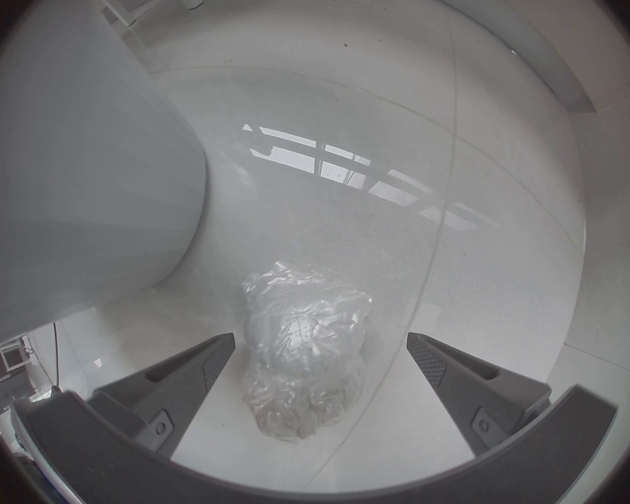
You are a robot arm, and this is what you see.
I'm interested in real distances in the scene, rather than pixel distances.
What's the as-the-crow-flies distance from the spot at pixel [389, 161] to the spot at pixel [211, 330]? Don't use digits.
twenty-two centimetres
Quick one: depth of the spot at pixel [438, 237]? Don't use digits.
fifteen centimetres
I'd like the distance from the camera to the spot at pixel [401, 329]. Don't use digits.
fifteen centimetres
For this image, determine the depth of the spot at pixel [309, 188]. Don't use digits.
fifteen centimetres
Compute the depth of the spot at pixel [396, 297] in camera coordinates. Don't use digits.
fifteen centimetres
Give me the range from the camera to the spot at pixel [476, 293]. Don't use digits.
fifteen centimetres
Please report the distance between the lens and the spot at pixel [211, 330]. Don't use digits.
fifteen centimetres
